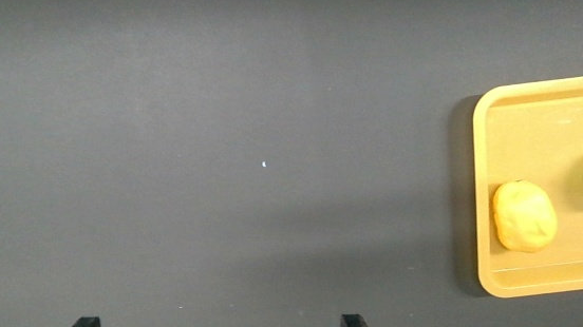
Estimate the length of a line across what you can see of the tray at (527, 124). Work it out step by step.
Actual size ≈ 26.4 cm
Edge pixels: (528, 83), (528, 294)
Size in the image = 294 − 83 = 211 px
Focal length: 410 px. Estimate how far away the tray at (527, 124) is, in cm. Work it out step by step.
Distance from the camera = focal length × actual size ÷ size in the image = 410 × 26.4 ÷ 211 = 51.3 cm
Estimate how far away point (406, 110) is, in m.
0.51
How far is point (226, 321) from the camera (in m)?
0.55
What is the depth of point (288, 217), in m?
0.53
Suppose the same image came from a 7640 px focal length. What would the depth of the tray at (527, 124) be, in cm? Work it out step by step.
Distance from the camera = focal length × actual size ÷ size in the image = 7640 × 26.4 ÷ 211 = 955.9 cm
